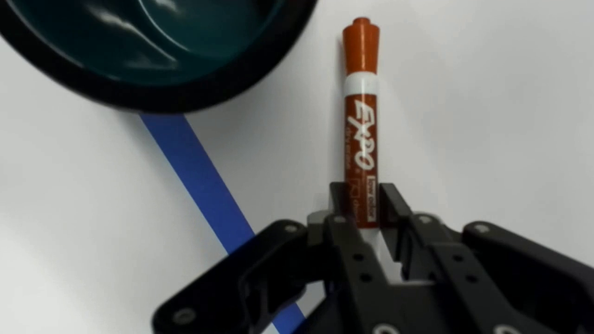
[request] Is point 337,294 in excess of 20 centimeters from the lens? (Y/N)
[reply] N
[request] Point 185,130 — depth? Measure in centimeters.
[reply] 20.0 centimeters
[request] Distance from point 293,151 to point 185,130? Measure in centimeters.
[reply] 6.4 centimeters
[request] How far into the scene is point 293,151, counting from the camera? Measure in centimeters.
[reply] 20.2 centimeters
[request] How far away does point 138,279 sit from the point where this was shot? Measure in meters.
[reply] 0.240 meters
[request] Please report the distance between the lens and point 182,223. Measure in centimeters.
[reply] 22.2 centimeters
